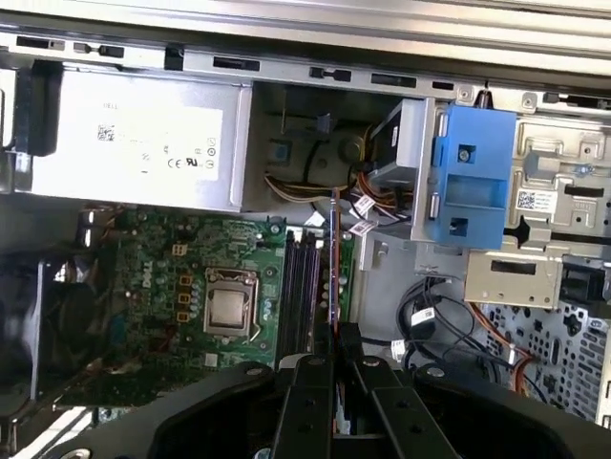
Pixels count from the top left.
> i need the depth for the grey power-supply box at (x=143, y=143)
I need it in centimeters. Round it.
23 cm.
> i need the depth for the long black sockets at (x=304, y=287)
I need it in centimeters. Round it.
37 cm.
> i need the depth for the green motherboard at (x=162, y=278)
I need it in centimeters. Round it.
37 cm.
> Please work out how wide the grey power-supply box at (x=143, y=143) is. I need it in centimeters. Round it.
8 cm.
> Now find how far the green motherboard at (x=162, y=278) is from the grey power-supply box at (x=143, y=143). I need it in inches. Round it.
7 in.
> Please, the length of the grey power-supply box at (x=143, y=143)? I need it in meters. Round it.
0.11 m.
